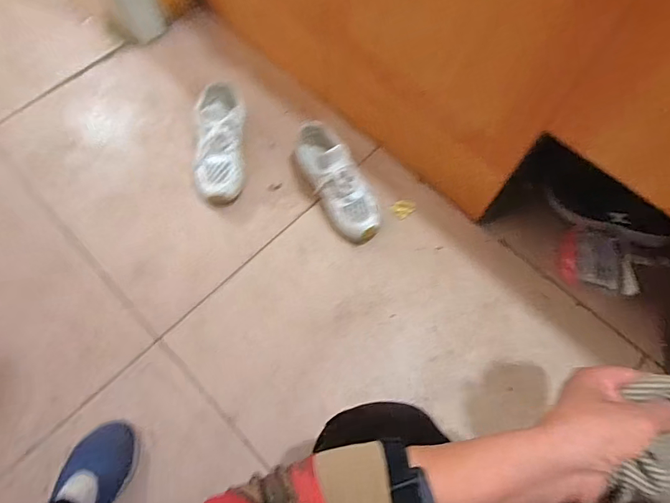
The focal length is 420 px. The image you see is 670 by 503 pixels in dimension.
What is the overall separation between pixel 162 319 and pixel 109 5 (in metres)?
0.687

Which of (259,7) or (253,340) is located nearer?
(253,340)

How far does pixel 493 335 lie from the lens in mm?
725

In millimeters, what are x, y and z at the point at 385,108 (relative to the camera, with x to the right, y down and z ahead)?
(93, -263, 772)

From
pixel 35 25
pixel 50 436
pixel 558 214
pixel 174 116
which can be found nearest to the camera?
pixel 50 436

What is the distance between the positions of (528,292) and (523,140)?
0.300 metres

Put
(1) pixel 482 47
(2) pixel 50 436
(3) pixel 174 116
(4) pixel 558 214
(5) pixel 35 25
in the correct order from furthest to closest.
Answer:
(5) pixel 35 25, (3) pixel 174 116, (4) pixel 558 214, (2) pixel 50 436, (1) pixel 482 47

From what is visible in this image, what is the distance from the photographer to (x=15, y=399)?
68.0 centimetres

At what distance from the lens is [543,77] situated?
0.502 metres

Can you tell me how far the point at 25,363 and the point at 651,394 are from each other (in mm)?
853

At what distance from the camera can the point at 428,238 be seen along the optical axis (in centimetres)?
79.2

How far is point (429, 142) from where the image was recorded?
749 millimetres

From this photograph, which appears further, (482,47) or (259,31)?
(259,31)

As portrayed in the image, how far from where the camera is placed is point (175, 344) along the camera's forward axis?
0.710 metres

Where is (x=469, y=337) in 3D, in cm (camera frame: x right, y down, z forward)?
(22.9, 14.7, 71.8)

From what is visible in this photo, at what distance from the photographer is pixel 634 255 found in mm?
746

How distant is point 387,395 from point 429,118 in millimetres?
466

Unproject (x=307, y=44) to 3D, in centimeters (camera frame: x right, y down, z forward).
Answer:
(-5.3, -39.5, 80.4)

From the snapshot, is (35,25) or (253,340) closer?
(253,340)

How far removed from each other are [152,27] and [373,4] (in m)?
0.594

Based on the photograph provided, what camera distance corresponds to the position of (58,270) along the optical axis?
0.761m

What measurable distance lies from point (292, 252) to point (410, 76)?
36.1 centimetres

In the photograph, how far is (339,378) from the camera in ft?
2.300
